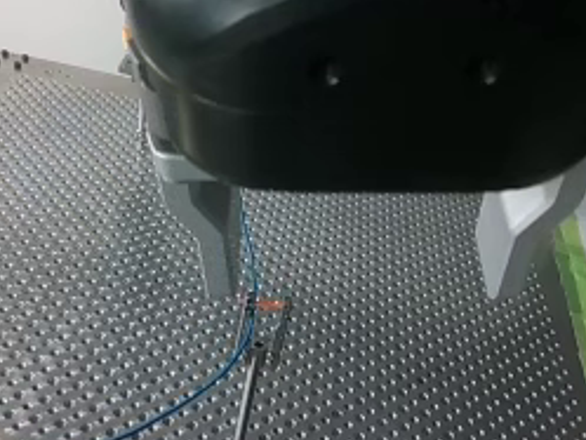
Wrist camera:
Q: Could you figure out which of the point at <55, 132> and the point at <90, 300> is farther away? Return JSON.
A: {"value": "point at <55, 132>"}
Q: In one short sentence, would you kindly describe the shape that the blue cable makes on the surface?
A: It makes a long, smooth curve.
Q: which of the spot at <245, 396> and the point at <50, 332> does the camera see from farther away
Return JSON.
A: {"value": "point at <50, 332>"}
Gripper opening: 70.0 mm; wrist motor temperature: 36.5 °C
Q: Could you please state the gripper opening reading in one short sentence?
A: The gripper opening reads 70.0 mm.
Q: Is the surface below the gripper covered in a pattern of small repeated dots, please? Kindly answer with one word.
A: Yes
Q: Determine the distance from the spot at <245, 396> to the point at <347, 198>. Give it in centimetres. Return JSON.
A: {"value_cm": 43.3}
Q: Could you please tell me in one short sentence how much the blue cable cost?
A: I can't tell the cable's price from a photo.
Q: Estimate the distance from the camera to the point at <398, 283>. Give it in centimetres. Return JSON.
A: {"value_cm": 78.7}
